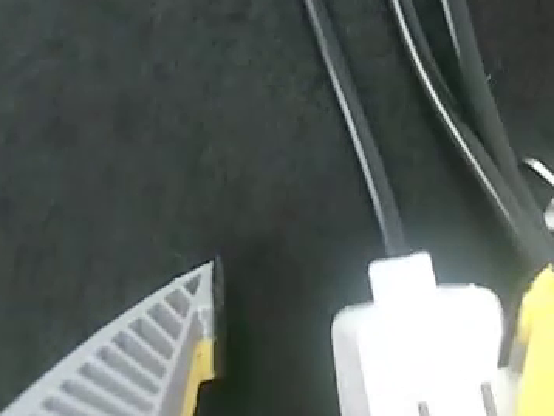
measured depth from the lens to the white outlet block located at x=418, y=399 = 10.3 centimetres.
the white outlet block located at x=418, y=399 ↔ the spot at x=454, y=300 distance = 1.6 centimetres.
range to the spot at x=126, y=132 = 11.9 centimetres.
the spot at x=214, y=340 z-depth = 11.2 centimetres.
